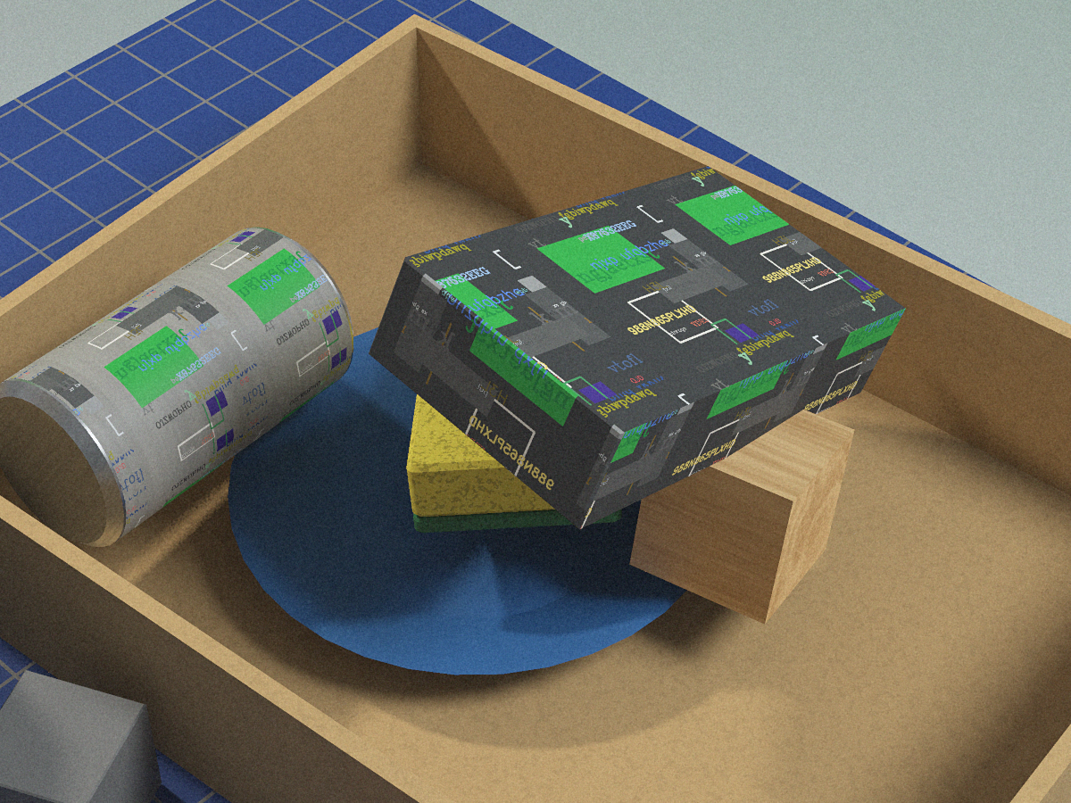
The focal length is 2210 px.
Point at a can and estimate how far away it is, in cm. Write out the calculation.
Position in the image: (172, 384)
Opposite edges: (15, 490), (332, 279)
Size in pixels = √((332 - 15)² + (490 - 279)²) = 381 px
Physical size ≈ 13.3 cm
Depth = focal length · physical size / size in pixels = 2210 · 13.3 / 381 = 77.1 cm
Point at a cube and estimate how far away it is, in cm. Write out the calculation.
Position in the image: (749, 517)
Opposite edges: (701, 596), (776, 426)
Size in pixels = √((776 - 701)² + (596 - 426)²) = 186 px
Physical size ≈ 6.3 cm
Depth = focal length · physical size / size in pixels = 2210 · 6.3 / 186 = 74.9 cm
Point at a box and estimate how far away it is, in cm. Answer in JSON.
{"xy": [631, 337], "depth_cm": 69.2}
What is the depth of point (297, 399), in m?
0.79
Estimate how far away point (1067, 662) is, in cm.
76.8
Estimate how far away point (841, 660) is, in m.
0.77
